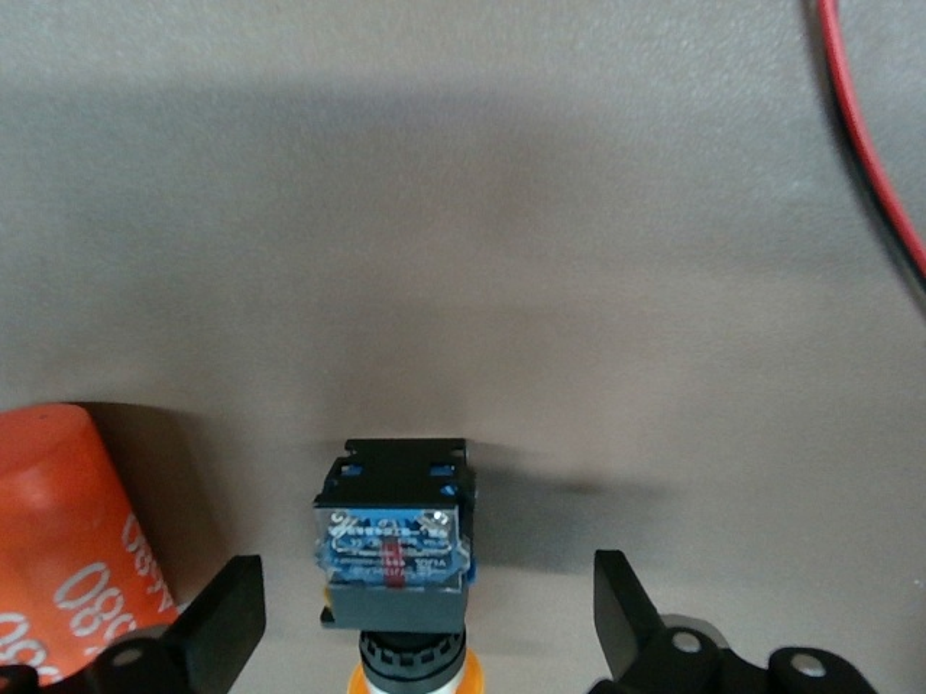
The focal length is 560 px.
The straight-line distance between the gripper tips and the orange cylinder located at (81, 581) is 8.8cm.
